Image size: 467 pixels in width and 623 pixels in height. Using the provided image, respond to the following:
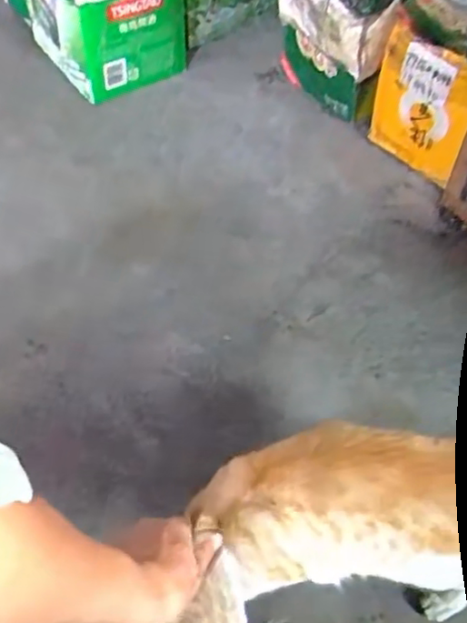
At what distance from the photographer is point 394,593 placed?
675mm

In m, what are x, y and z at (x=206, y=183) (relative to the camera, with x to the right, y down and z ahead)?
(-0.046, -0.218, 1.038)

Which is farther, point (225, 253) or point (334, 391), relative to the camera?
point (225, 253)

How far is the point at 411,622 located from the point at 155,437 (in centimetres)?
37.1

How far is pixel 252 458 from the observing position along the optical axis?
0.549 metres

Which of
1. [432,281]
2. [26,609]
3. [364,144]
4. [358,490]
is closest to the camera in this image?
[26,609]

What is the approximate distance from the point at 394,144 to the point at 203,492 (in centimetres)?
77.1

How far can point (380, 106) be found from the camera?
1068 millimetres

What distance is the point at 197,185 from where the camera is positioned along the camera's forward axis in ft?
3.389

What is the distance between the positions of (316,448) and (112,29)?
88.5 centimetres

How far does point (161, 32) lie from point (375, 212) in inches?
20.48

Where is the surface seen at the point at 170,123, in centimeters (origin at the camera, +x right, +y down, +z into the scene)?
(-11.8, -35.2, 114.2)

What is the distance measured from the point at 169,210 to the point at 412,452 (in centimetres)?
63.0

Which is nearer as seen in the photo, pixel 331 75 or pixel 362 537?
pixel 362 537

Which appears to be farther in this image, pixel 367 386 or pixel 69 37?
pixel 69 37

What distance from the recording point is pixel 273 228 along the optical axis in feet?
3.239

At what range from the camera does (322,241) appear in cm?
98.5

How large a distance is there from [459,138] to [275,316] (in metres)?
0.420

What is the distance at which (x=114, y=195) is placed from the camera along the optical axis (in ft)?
3.396

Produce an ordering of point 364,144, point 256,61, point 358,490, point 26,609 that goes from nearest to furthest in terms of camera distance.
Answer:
1. point 26,609
2. point 358,490
3. point 364,144
4. point 256,61

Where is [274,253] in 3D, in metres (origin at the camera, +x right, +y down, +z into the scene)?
(0.065, -0.092, 0.969)

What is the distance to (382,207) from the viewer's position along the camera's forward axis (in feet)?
3.426

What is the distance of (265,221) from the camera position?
99.3 cm
